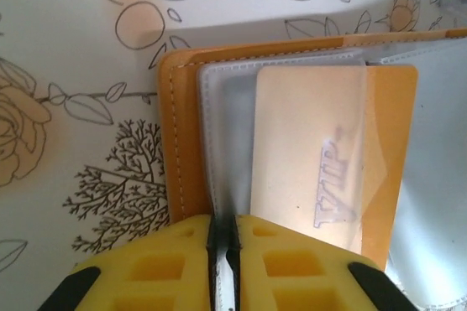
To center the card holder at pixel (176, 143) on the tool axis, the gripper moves 1.2 cm to the left and 2.7 cm up.
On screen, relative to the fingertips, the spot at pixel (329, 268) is lower.
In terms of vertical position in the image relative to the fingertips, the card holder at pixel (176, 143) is further up.
